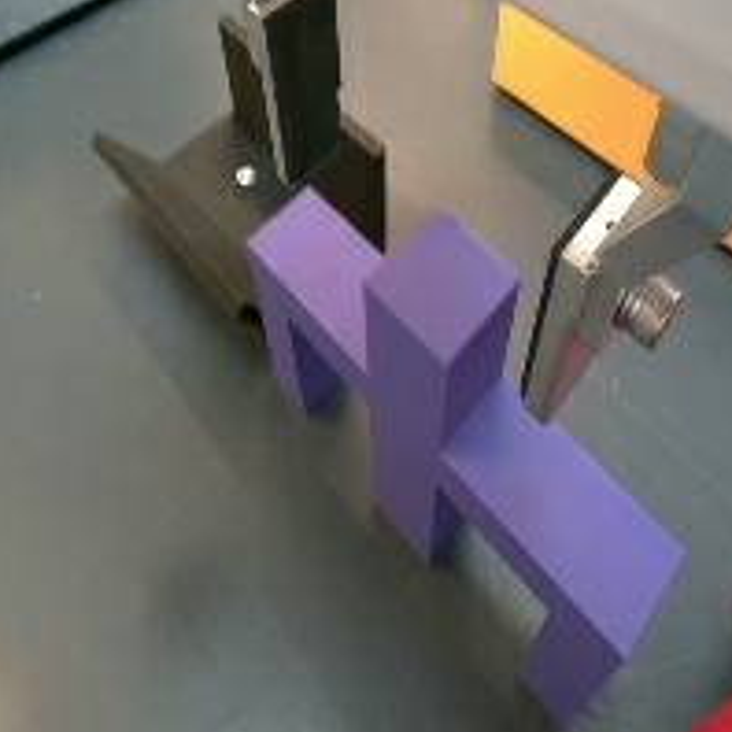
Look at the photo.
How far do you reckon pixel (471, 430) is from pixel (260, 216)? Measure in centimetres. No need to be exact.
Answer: Close to 17 centimetres.
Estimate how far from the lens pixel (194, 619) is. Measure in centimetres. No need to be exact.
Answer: About 22 centimetres.
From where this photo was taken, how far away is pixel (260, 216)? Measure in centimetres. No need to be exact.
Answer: It's about 30 centimetres away.
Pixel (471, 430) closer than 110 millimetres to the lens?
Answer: no
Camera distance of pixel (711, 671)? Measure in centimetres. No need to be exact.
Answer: About 20 centimetres.
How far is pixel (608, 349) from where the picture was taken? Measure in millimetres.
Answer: About 264 millimetres.
